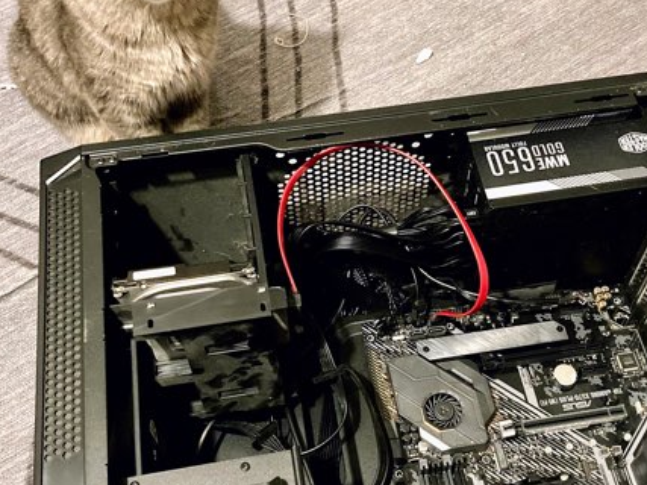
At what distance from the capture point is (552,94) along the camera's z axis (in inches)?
30.3

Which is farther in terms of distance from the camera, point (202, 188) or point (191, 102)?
point (191, 102)

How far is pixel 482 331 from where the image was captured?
848mm

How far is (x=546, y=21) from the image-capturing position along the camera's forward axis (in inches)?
54.6

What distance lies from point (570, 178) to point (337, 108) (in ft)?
2.09

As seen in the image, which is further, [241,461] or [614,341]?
[614,341]

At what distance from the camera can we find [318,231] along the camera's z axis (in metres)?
0.84

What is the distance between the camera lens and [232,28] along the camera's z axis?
1421 millimetres

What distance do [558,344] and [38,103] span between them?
0.85 meters

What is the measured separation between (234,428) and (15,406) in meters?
0.44

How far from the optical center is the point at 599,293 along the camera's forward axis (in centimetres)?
87

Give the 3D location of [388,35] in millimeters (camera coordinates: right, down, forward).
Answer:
(120, -378, 1389)

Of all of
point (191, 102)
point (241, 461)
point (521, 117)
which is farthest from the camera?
point (191, 102)

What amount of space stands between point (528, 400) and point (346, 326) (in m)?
0.22

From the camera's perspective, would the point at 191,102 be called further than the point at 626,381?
Yes

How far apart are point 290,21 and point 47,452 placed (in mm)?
1004

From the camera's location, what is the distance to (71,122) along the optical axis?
3.86 ft

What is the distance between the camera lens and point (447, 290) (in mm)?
868

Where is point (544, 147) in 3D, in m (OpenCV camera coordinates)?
(0.23, -0.10, 0.76)

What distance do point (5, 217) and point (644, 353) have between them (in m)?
0.97

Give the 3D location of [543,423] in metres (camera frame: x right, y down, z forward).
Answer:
(0.23, 0.19, 0.80)

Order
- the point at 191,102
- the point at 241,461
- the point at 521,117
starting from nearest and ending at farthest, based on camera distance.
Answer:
the point at 241,461, the point at 521,117, the point at 191,102

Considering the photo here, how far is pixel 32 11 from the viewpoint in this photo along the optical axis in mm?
1105
